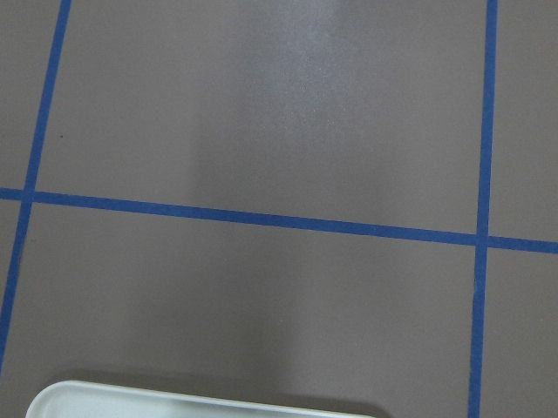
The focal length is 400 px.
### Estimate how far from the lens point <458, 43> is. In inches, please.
about 14.8 in

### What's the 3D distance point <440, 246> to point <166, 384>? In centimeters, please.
about 26.6 cm

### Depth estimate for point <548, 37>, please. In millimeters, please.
about 375 mm

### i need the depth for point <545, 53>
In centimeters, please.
about 37.3 cm

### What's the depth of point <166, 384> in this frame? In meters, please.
about 0.343 m

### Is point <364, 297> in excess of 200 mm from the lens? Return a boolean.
true

